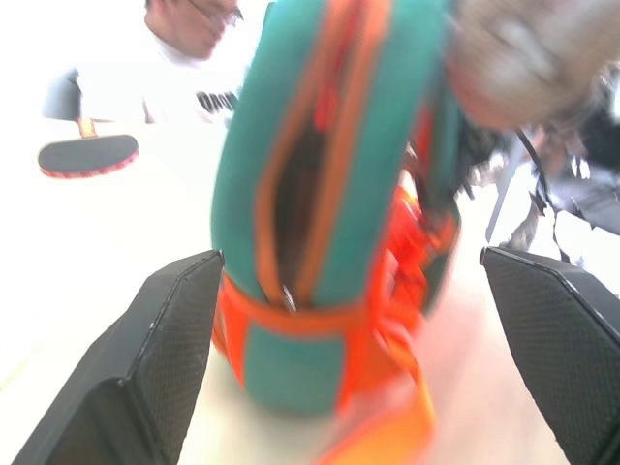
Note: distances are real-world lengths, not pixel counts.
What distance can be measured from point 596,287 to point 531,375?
0.025 m

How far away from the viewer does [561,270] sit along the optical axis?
0.249 feet

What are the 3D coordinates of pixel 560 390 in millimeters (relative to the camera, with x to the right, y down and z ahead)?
(48, 31, 73)

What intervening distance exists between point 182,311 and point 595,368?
0.244ft

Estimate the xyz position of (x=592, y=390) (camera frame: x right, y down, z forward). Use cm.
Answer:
(4.9, 2.7, 6.5)

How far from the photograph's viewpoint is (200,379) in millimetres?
85

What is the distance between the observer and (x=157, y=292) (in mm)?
72

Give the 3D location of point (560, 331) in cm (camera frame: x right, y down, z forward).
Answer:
(4.8, 1.9, 7.2)

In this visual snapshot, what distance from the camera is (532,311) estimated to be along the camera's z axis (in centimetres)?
8.1

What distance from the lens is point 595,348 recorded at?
0.064 meters

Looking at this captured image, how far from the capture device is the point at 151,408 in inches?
2.42

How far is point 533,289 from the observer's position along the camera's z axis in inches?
3.19

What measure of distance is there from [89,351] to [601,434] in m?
0.086

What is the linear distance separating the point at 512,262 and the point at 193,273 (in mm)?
73

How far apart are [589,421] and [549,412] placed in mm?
12

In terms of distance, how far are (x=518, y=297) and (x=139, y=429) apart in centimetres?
8.2

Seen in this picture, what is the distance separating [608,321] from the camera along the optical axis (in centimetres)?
6.3

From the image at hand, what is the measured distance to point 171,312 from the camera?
69mm
